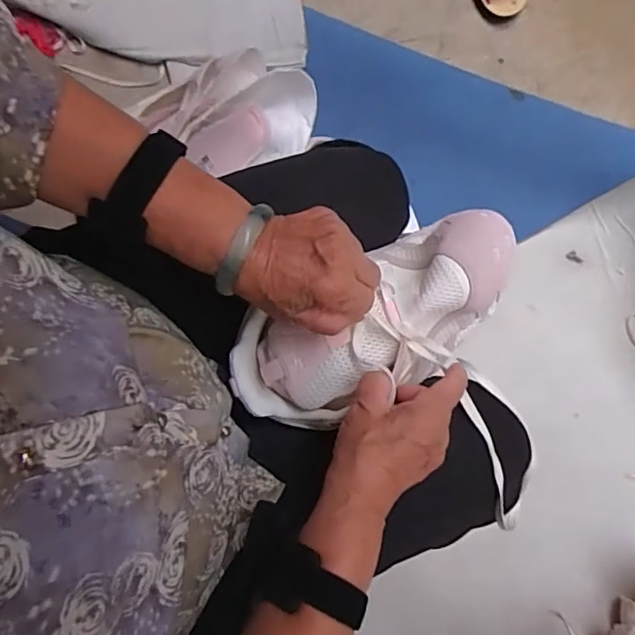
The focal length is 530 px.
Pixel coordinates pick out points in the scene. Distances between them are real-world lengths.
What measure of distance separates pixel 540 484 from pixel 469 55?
70.4 centimetres

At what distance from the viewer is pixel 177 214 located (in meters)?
0.323

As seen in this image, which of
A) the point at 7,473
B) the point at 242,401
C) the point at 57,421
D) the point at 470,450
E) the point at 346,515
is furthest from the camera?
the point at 470,450

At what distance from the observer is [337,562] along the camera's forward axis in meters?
0.306

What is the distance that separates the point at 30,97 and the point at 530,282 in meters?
0.741

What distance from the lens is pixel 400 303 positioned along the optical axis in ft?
1.328

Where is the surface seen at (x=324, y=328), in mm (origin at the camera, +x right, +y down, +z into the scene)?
(5, 8, 370)

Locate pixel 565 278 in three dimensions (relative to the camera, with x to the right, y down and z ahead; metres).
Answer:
(0.392, -0.062, 0.842)

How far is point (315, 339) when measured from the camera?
410mm

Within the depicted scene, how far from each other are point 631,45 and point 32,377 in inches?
41.21

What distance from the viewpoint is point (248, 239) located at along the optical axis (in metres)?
0.337

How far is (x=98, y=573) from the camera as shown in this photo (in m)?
0.237

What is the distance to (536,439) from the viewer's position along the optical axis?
809mm

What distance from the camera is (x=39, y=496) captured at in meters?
0.229

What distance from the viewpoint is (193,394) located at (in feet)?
1.219

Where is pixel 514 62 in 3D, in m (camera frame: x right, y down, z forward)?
(0.331, -0.431, 0.900)

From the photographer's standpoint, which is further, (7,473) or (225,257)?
(225,257)

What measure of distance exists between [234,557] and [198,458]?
0.092 metres

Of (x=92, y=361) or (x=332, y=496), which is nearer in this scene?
(x=92, y=361)

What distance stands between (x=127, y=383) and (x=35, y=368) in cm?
4.6

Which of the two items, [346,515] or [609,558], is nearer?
[346,515]

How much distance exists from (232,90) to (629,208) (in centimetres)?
62.6

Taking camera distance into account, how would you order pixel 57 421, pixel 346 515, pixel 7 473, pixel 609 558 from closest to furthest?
pixel 7 473
pixel 57 421
pixel 346 515
pixel 609 558
